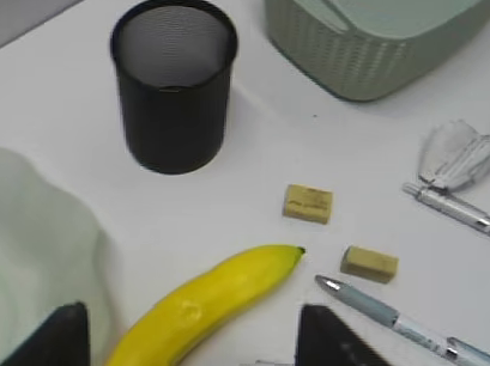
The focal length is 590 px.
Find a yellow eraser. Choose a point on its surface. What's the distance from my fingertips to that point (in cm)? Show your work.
Where the fingertips would meet: pixel (192, 361), depth ≈ 12.0 cm
Yellow eraser: pixel (371, 264), depth ≈ 38.4 cm
Ahead = object depth - fingertip depth = 38.4 - 12.0 = 26.4 cm
Right of the fingertips ≈ 12.2 cm
Down from the fingertips ≈ 1.5 cm
Straight-line distance = √(ahead² + right² + down²) = √(26.4² + 12.2² + 1.5²) = 29.1 cm
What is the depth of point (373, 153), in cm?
44.6
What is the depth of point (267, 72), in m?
0.486
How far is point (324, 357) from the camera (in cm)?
9.9
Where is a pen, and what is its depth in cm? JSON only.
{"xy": [475, 360], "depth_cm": 36.8}
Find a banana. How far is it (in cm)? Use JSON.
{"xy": [200, 305], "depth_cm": 35.8}
